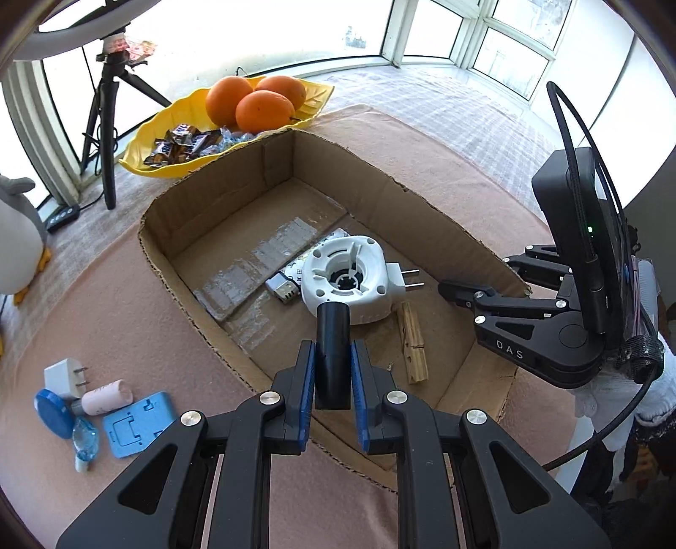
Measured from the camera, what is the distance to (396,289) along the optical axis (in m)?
0.170

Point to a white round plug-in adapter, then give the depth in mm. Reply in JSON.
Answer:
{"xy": [344, 281], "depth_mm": 169}

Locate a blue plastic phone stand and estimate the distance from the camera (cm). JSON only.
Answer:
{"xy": [137, 425], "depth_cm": 13.0}

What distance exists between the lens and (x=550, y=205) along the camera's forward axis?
0.073 m

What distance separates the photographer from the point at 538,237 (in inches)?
11.27

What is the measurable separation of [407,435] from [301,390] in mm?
39

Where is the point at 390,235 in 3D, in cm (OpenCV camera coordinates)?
(5.1, -4.1, 22.8)

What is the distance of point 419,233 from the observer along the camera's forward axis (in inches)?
8.04

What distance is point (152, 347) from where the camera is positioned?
0.545 ft

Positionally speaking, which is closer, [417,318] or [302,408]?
[302,408]

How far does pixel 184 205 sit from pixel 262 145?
0.085 m

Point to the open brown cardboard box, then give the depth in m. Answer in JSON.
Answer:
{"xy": [237, 178], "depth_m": 0.207}

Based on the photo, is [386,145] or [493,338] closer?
[493,338]

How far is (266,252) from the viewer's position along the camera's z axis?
210 millimetres

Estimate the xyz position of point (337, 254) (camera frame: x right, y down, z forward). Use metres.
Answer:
(0.003, -0.018, 0.169)

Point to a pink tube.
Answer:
(108, 395)

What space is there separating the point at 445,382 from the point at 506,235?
8.31 inches

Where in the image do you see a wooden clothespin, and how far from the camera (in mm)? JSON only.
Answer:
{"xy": [413, 349], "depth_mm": 173}

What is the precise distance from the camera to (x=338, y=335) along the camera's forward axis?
0.117 meters

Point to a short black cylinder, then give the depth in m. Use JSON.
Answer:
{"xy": [333, 355], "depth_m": 0.113}

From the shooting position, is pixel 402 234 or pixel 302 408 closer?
pixel 302 408

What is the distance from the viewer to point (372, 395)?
8.0cm

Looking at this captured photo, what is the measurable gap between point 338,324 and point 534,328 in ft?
0.359
